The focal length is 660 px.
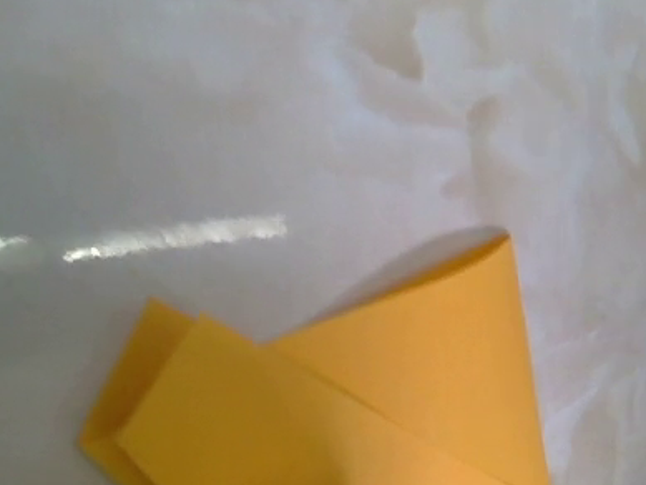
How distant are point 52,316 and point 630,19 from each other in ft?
0.41

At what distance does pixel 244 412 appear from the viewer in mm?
80

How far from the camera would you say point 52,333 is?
6.6 cm

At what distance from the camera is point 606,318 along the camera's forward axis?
5.37 inches

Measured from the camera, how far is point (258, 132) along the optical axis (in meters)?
0.08

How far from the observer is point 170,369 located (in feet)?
0.24

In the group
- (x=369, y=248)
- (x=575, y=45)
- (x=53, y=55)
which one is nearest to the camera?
(x=53, y=55)

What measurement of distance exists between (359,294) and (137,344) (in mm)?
33

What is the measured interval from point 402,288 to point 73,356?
0.05 metres

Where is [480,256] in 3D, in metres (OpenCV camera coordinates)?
(0.026, 0.002, 0.108)

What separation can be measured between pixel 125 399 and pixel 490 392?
0.06 meters

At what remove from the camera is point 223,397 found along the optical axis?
7.8cm

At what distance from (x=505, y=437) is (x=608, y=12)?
0.09 metres

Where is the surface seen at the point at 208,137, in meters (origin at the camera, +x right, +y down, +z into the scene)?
(-0.013, -0.012, 0.077)

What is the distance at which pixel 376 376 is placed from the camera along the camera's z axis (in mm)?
93

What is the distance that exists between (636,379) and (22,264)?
13.5cm

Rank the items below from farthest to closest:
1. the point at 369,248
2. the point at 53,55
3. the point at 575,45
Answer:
the point at 575,45, the point at 369,248, the point at 53,55

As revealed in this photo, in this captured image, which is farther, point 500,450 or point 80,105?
point 500,450

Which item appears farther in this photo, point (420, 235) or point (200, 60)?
point (420, 235)

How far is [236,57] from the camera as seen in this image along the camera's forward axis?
7.9 cm

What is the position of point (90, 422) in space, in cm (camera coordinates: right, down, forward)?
(-2.5, 1.9, 6.9)

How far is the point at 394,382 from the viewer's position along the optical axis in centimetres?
9.5

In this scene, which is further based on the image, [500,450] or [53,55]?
[500,450]
